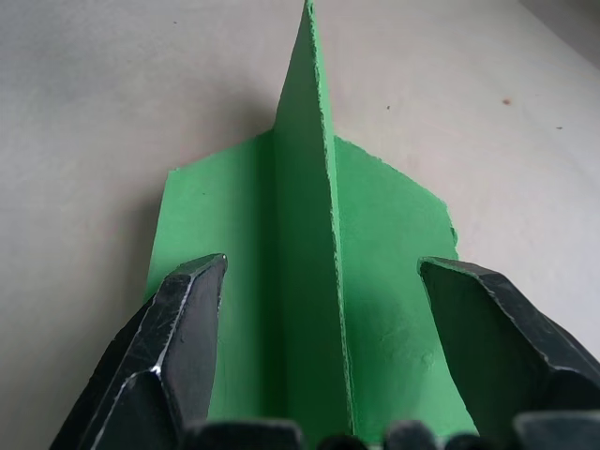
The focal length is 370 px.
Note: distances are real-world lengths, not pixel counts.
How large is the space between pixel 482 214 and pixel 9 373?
0.519ft

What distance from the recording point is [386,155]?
147 mm

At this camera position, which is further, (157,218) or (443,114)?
(443,114)

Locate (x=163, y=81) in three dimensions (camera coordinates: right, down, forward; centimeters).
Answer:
(-6.0, -6.1, 15.8)

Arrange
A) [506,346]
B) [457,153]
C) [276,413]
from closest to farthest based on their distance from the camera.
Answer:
[506,346] → [276,413] → [457,153]

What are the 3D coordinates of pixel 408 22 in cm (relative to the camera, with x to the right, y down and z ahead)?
(5.7, -10.5, 19.2)

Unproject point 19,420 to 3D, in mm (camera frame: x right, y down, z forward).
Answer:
(-72, 51, 93)

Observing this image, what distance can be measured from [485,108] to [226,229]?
12.8 cm

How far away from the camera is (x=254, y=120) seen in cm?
15.3

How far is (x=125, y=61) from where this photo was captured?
0.162 m

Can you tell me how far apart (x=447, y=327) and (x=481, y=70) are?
0.142m

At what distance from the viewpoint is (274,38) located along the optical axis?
179 mm

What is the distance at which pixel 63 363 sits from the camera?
100mm

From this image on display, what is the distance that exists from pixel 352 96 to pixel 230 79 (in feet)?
0.181

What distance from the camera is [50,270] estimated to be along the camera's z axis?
0.372 ft

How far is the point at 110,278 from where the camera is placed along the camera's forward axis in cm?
11.3

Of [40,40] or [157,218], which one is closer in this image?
[157,218]

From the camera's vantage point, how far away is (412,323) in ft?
0.361

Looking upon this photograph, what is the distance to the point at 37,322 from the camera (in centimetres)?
10.6

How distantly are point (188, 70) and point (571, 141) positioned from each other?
172mm

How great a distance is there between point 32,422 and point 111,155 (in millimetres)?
88

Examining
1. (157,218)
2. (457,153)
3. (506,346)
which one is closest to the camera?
(506,346)
